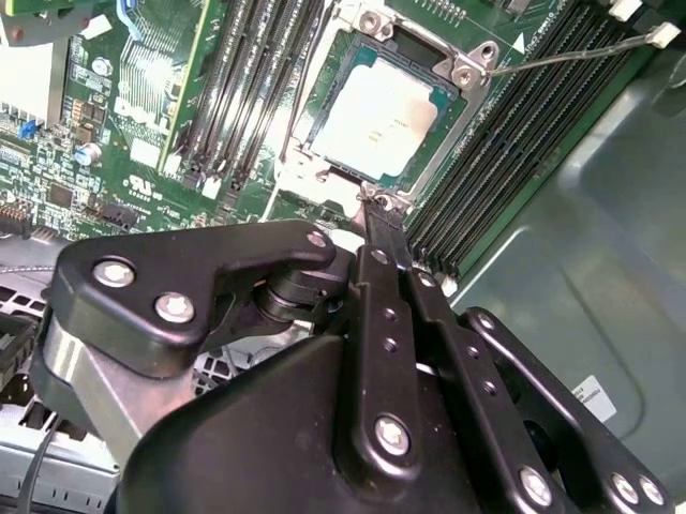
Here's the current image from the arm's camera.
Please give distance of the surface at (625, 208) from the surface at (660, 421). approx. 84mm
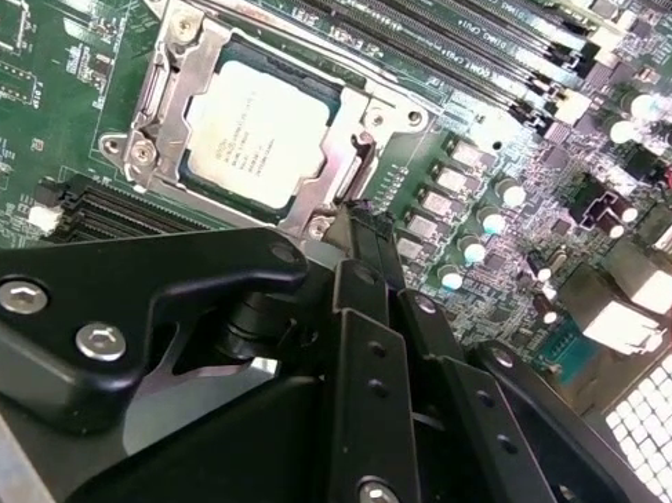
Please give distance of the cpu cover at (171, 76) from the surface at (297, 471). approx. 149mm
